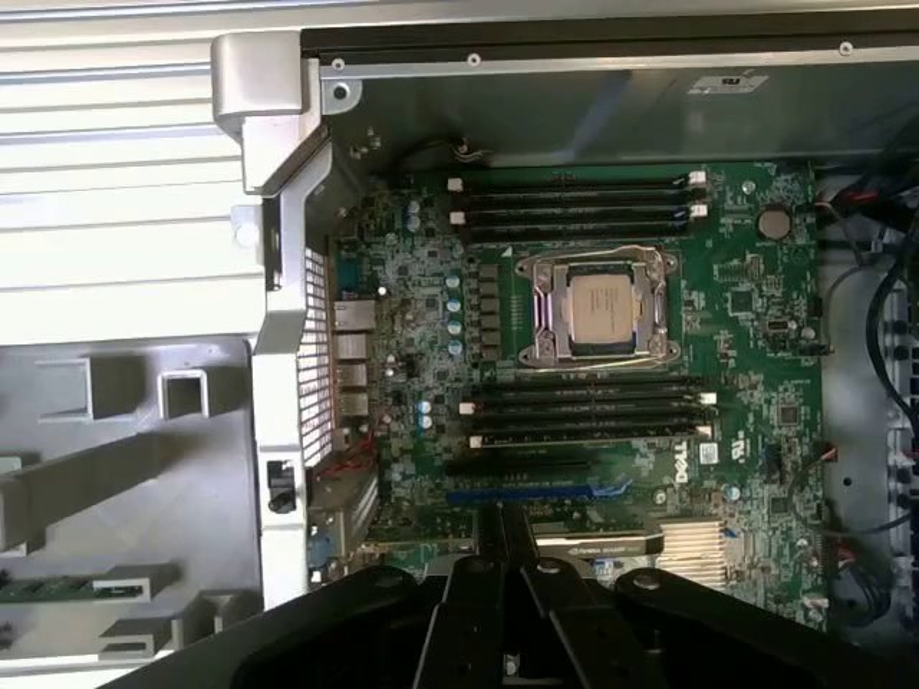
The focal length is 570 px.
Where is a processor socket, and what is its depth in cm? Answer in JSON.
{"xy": [598, 300], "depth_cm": 35.0}
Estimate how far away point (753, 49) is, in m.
0.217
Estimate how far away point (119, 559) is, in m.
0.373
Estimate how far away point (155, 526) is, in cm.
37.3
